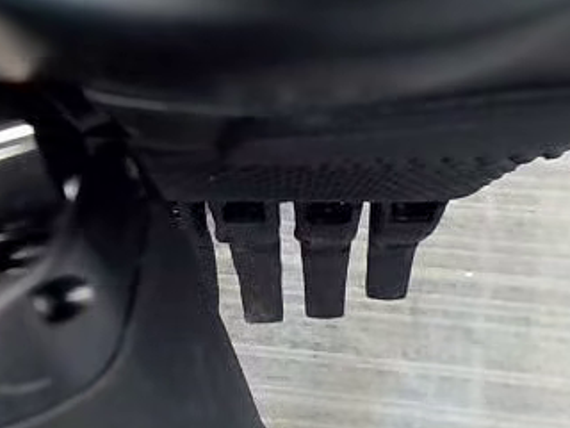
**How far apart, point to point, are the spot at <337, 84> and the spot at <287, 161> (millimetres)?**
19 mm

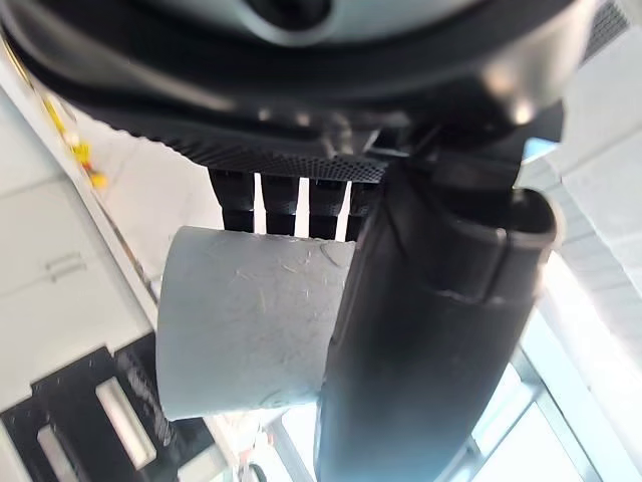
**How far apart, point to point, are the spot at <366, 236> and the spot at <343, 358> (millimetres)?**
29 mm

